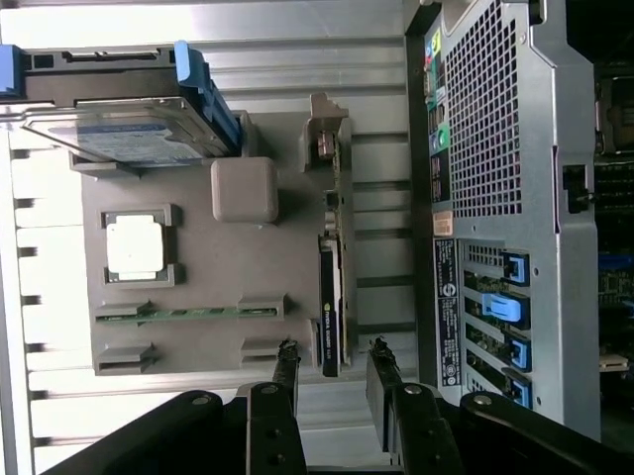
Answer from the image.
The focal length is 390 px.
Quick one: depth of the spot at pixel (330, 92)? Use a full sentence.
The camera is separated from the spot at pixel (330, 92) by 32.1 cm.
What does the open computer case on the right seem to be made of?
Metal
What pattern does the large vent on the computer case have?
A grid of small holes
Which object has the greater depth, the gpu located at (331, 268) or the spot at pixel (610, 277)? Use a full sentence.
As for the gpu located at (331, 268) and the spot at pixel (610, 277), the farther away is the spot at pixel (610, 277).
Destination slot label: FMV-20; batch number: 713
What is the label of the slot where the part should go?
FMV-20
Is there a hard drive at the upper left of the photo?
Yes, there is a hard drive in a holder with blue parts at the upper left.
